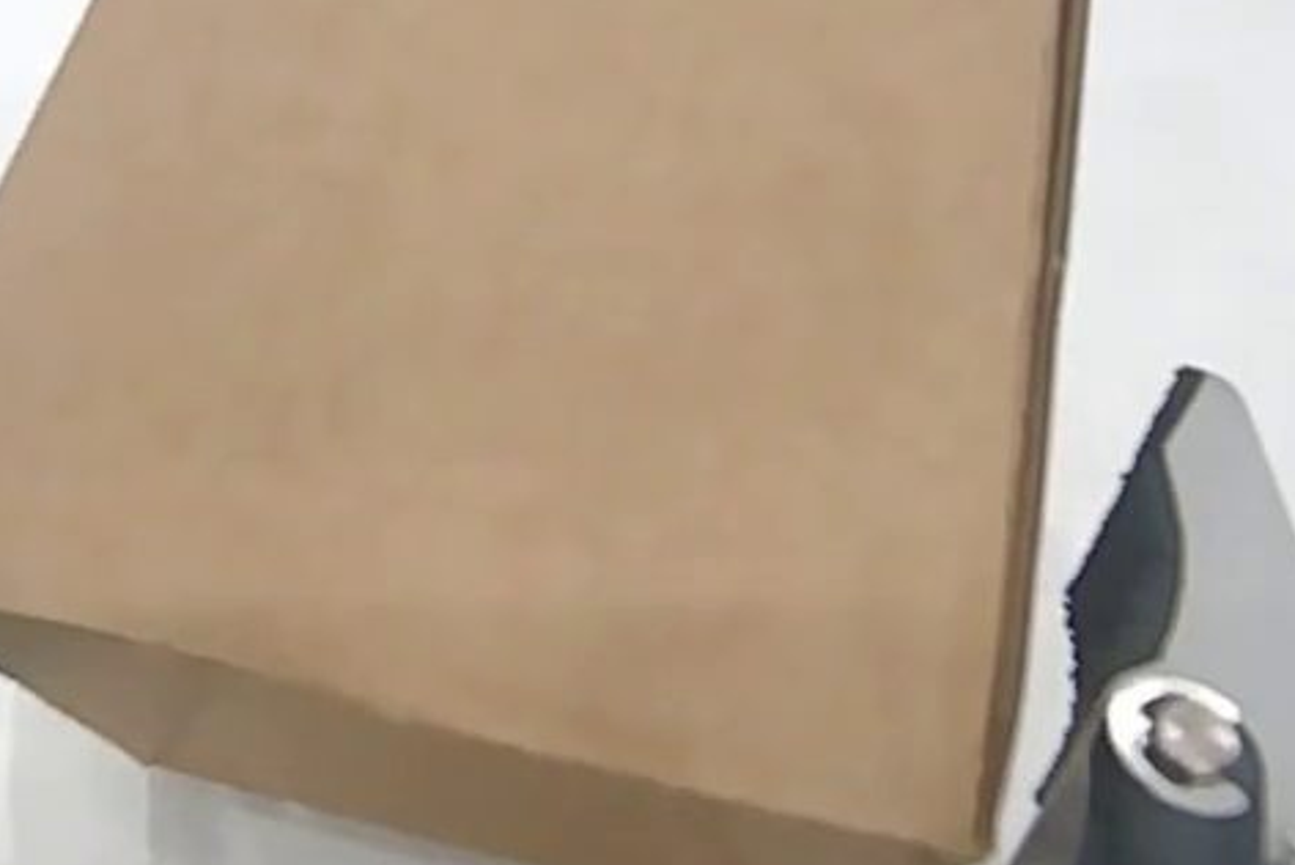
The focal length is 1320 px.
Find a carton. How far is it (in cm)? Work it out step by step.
Pixel: (514, 330)
Endpoints: (31, 125), (1048, 387)
Apparent size = sqrt((1048 - 31)^2 + (387 - 125)^2) = 1050 px
Physical size ≈ 8.0 cm
Distance = focal length * physical size / apparent size = 1320 * 8.0 / 1050 = 10.1 cm
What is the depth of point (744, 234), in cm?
9.7
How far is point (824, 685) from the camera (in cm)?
8.1
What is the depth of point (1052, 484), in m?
0.168
